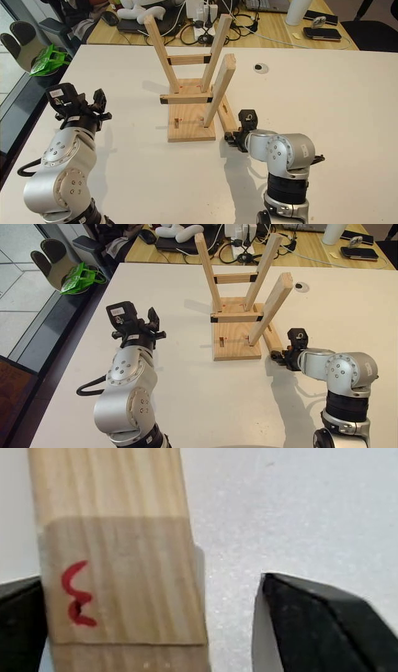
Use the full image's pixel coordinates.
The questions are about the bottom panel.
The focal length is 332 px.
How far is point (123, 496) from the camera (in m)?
0.085
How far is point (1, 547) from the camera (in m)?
0.109
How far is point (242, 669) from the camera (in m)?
0.100
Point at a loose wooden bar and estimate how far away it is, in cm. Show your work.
Pixel: (113, 498)
Edge pixels: (37, 529), (187, 512)
Size in the image = sqrt((187 - 37)**2 + (529 - 512)**2) = 151 px
Real size ~ 3.9 cm
Distance from the camera = focal length * real size / size in the image = 332 * 3.9 / 151 = 8.6 cm
